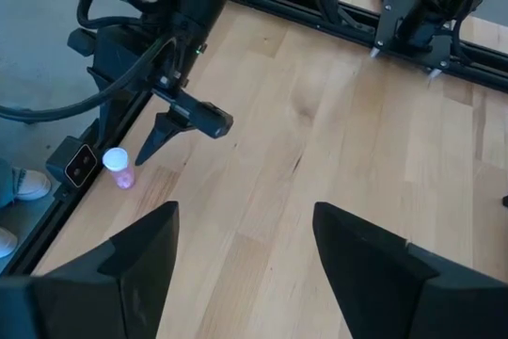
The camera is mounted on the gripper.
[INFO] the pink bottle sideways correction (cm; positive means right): -12.3
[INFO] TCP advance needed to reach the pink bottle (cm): 22.5
